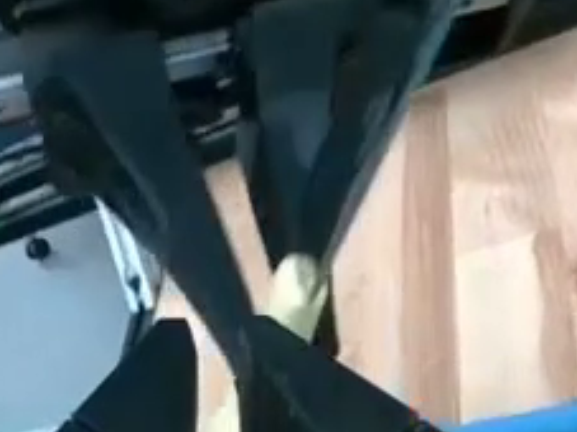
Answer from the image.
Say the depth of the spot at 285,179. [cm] 17.0
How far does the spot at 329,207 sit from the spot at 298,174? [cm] 1.1
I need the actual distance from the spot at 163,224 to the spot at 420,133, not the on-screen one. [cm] 31.8
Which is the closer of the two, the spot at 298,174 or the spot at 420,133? spot at 298,174
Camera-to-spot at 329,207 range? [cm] 16.3
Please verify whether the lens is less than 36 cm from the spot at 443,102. no
